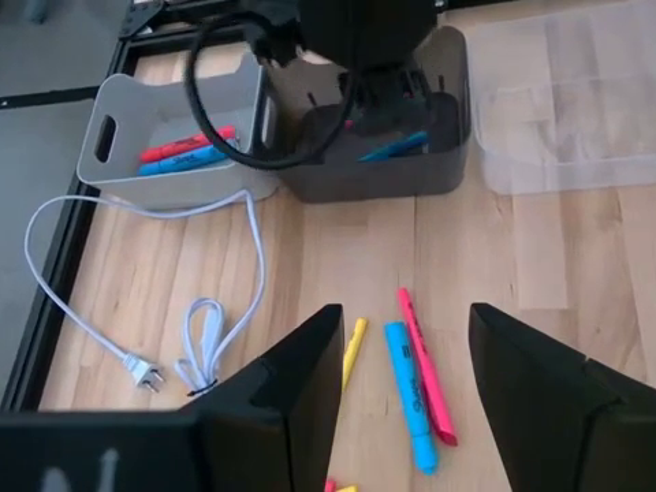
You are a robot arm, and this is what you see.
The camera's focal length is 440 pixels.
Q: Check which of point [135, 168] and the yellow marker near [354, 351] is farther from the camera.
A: Point [135, 168].
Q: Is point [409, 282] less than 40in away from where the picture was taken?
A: Yes.
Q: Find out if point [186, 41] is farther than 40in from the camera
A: No.
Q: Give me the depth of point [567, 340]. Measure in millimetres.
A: 346mm.
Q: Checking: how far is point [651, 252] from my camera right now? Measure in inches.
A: 13.7in.
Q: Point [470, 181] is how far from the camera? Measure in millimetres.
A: 422mm.
